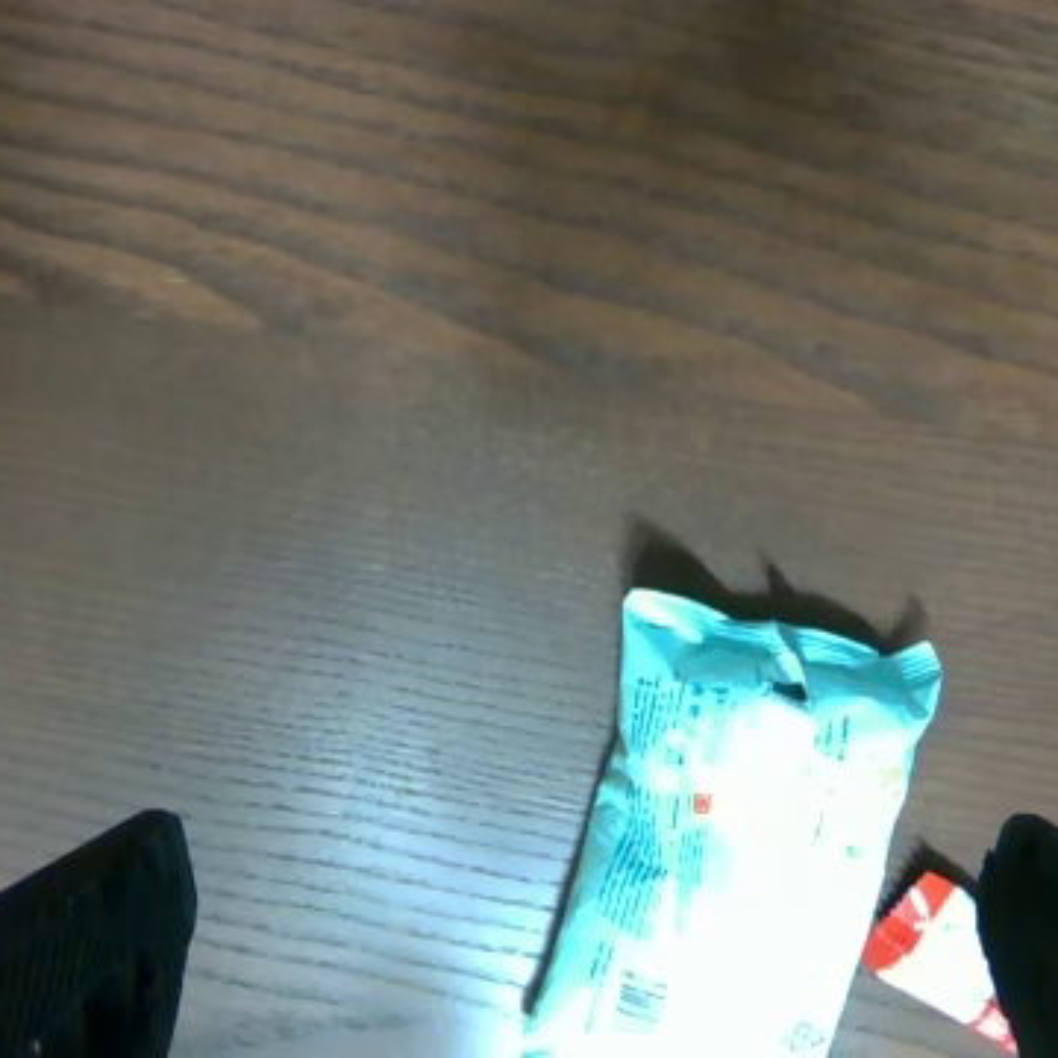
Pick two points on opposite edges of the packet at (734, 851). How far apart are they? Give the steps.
Actual size: about 7.5 cm
Edge pixels: (592, 819), (878, 885)
Apparent size = sqrt((878 - 592)^2 + (885 - 819)^2) = 294 px
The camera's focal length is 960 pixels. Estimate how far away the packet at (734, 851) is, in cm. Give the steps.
Depth = focal length * actual size / apparent size = 960 * 7.5 / 294 = 24.5 cm
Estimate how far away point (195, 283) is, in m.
0.247
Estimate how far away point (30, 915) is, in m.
0.072
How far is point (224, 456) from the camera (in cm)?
25.1
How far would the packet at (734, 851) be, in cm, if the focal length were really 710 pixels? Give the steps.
Depth = focal length * actual size / apparent size = 710 * 7.5 / 294 = 18.1 cm
